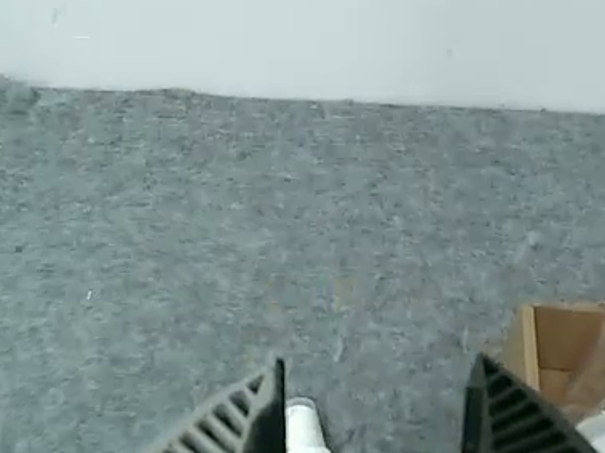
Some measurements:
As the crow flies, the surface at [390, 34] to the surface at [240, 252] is 174 mm.
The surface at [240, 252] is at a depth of 409 mm.
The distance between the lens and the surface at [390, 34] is 464 mm.
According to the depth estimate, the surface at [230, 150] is 468 mm from the camera.
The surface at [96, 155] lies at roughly 465 mm from the camera.
